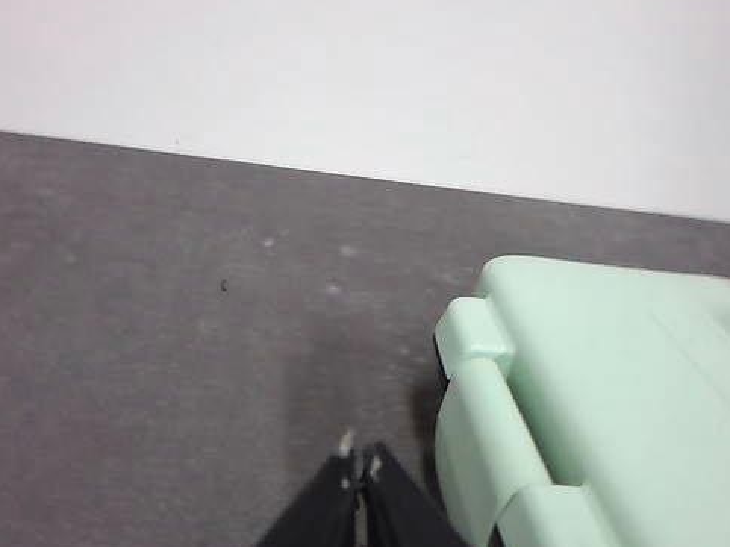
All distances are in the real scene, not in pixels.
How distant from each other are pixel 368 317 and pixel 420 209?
0.760ft

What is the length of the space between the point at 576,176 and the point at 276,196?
338 mm

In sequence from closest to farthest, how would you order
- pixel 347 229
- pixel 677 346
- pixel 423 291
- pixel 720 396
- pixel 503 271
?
pixel 720 396 < pixel 677 346 < pixel 503 271 < pixel 423 291 < pixel 347 229

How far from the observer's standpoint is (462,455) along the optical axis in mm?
267

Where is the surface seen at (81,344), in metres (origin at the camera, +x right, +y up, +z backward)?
(-0.154, -0.039, -0.373)

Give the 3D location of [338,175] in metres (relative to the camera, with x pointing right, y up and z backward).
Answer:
(-0.028, 0.102, -0.721)

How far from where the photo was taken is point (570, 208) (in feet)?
2.45

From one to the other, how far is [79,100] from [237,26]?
16.7 centimetres

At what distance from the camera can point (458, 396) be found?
281 millimetres

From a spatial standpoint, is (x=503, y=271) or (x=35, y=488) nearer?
(x=35, y=488)

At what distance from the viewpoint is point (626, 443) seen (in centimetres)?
22.8

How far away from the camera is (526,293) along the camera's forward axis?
0.32m

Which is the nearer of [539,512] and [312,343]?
[539,512]

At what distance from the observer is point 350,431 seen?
0.34 meters

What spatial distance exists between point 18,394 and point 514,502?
0.24 metres

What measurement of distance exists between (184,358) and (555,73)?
0.50 meters

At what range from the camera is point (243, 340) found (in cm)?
40.5

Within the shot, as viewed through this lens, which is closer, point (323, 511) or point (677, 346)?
point (323, 511)

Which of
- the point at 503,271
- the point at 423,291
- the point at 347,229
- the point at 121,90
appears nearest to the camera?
the point at 503,271

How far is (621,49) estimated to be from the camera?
0.70m

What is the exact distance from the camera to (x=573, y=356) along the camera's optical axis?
276mm

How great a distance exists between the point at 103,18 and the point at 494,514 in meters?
0.58

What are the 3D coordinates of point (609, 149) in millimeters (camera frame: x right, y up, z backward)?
(262, 133, -749)
